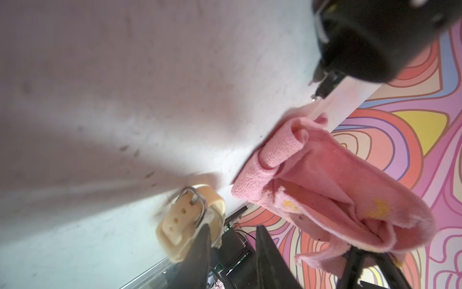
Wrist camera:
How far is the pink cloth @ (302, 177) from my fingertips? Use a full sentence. The Euclidean distance from the gripper fingertips to the pink cloth @ (302, 177) is 8.4 cm.
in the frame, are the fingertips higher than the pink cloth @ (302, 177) No.
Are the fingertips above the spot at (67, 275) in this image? Yes.
